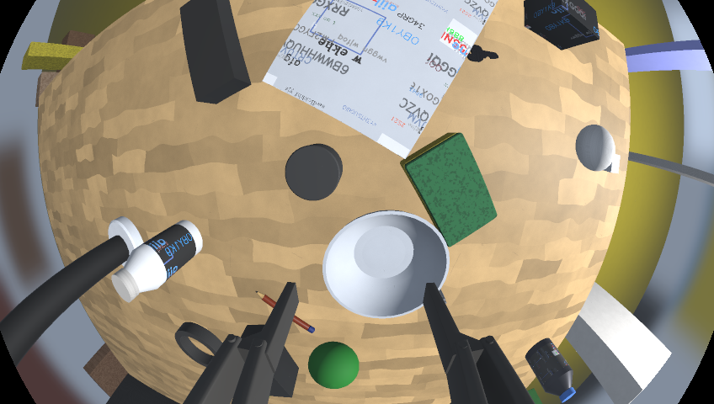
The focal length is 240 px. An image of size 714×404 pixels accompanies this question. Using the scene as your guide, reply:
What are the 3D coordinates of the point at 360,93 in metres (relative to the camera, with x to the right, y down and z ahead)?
(0.003, -0.083, 0.168)

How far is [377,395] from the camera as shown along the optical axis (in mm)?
330

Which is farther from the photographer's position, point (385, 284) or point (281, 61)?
point (385, 284)

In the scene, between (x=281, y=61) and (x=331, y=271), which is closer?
(x=281, y=61)

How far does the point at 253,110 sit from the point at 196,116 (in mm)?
72

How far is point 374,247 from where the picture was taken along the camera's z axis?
236 millimetres

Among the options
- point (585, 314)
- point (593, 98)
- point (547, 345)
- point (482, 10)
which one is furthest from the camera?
point (585, 314)

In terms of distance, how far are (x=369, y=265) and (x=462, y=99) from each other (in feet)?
0.63

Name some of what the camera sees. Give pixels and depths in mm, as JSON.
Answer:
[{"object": "bottle", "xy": [157, 260], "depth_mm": 166}, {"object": "ball", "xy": [333, 364], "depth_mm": 230}, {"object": "cylinder", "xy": [313, 172], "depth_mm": 187}, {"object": "key", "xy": [480, 54], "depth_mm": 180}, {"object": "book", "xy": [379, 61], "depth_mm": 160}, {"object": "sponge", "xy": [450, 187], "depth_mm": 191}]

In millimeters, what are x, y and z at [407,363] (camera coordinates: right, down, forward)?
(77, 248, 299)

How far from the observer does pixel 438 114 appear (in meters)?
0.20

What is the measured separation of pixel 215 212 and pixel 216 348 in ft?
0.78

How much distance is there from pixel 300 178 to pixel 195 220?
16.0cm

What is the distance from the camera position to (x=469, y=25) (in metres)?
0.15

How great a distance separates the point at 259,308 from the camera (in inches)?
10.63

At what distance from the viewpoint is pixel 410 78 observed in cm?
16.3

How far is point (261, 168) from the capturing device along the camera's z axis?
21.9cm

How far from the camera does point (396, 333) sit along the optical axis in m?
0.28
